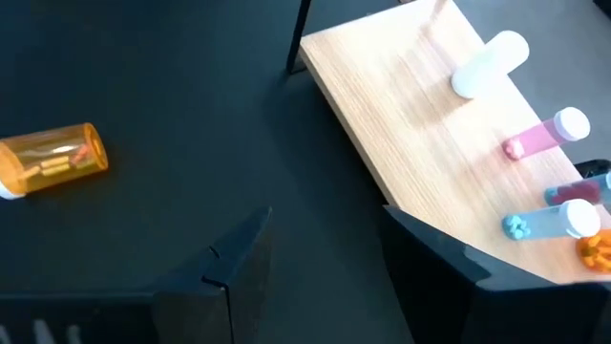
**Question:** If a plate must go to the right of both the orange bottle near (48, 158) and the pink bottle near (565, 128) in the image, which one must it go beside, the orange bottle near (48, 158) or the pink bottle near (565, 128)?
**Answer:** the pink bottle

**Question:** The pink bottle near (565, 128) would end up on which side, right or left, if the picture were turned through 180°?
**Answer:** left

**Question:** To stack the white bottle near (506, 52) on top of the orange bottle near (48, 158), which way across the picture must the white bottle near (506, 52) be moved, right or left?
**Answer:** left

